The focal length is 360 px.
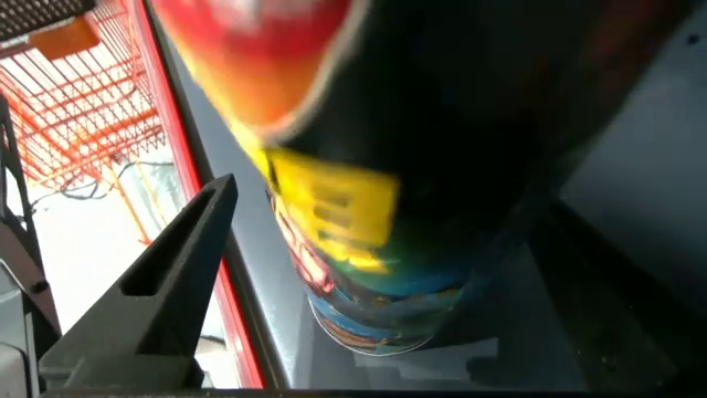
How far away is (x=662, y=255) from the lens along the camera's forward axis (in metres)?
0.177

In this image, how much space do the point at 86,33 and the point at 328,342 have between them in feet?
2.028

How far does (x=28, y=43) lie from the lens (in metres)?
0.511

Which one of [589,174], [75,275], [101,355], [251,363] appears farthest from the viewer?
[75,275]

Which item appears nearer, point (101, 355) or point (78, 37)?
point (101, 355)

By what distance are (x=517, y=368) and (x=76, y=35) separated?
0.685 metres

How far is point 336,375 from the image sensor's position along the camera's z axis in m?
0.160

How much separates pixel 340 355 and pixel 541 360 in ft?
0.288

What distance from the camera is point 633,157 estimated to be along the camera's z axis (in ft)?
0.673

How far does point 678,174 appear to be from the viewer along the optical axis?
198 millimetres

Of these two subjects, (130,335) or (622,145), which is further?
(622,145)

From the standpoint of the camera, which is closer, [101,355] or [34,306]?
[101,355]

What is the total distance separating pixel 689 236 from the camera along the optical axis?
180 mm

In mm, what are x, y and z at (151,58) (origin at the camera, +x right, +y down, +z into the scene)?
(-150, -105, 269)

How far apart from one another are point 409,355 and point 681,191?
0.171m

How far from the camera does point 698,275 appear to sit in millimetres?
171

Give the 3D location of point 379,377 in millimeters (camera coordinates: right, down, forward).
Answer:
(12, 78, 157)

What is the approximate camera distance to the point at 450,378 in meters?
0.155

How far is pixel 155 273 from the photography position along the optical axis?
0.083m

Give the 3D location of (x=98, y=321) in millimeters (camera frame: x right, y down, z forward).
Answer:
(-48, 24, 69)

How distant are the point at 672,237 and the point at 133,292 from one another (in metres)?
0.233

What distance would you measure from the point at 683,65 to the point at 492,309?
0.201 metres

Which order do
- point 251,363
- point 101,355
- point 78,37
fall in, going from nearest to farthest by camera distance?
point 101,355 → point 251,363 → point 78,37
